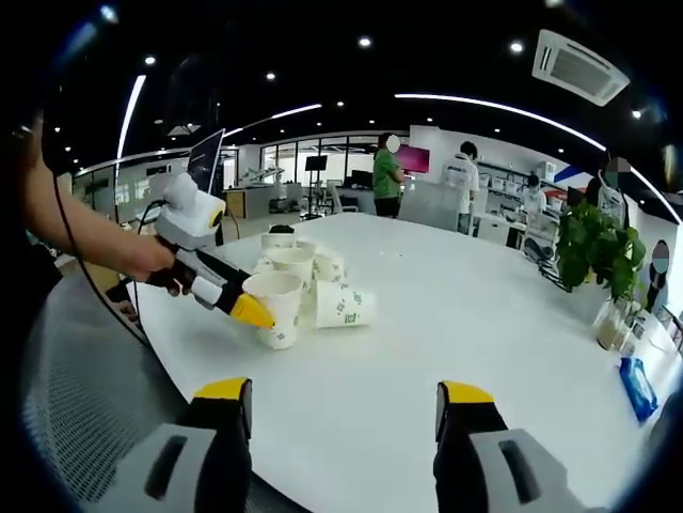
depth at the spot at (375, 430) (cm) = 17.2
depth to the spot at (470, 167) (cm) = 183.1
estimated depth of the spot at (343, 268) (cm) = 38.2
measured distance the spot at (367, 131) to the spot at (375, 430) (cm) = 542.8
spatial distance the spot at (394, 311) to the spot at (343, 268) (cm) = 11.2
